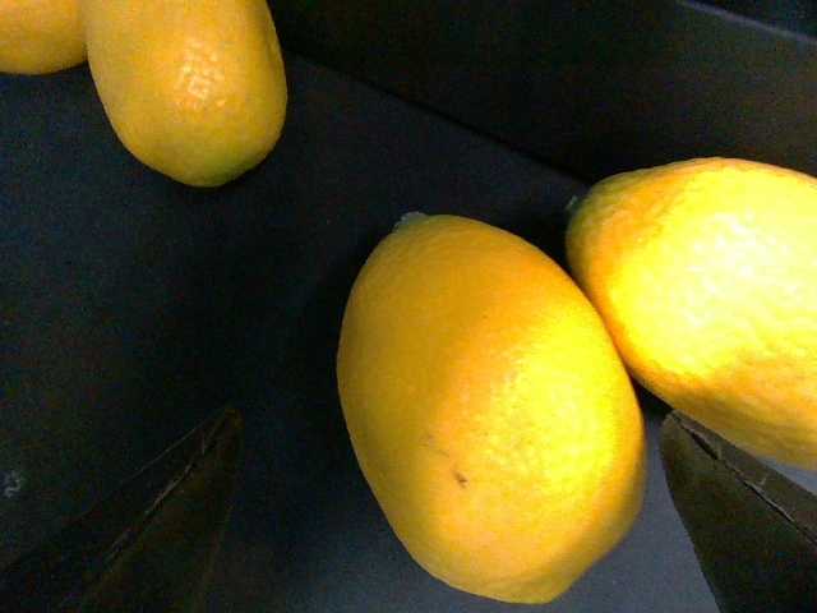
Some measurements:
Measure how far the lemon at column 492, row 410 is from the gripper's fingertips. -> 1.8 centimeters.
